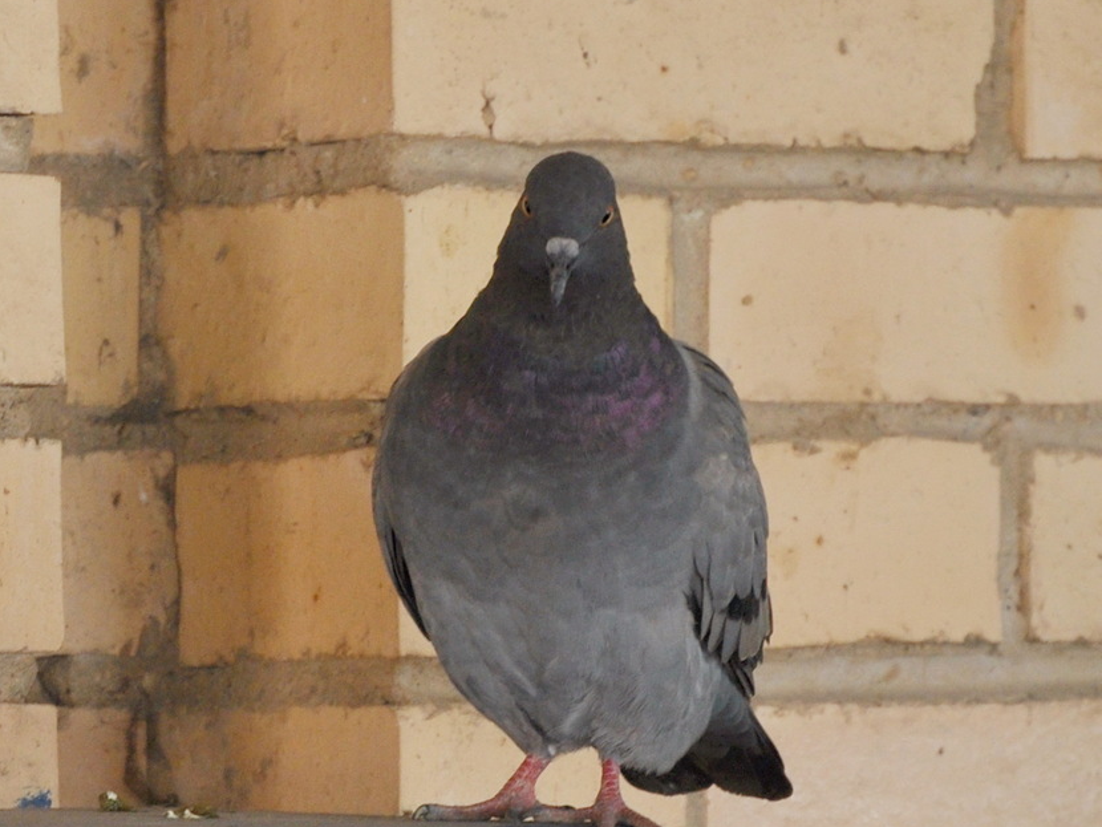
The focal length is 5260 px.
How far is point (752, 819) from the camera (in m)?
1.557
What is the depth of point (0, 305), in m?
1.471
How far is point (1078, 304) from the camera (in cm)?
157.5
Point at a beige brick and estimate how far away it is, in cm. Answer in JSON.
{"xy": [575, 40], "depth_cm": 151.1}
